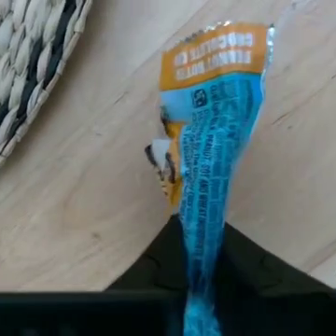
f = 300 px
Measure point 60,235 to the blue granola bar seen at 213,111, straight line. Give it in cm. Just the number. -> 7.9
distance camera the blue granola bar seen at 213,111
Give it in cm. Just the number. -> 7.7
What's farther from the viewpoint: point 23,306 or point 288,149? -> point 288,149
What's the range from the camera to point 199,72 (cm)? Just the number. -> 7.9
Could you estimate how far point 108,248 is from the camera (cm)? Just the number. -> 11.9
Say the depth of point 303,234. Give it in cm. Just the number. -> 11.6
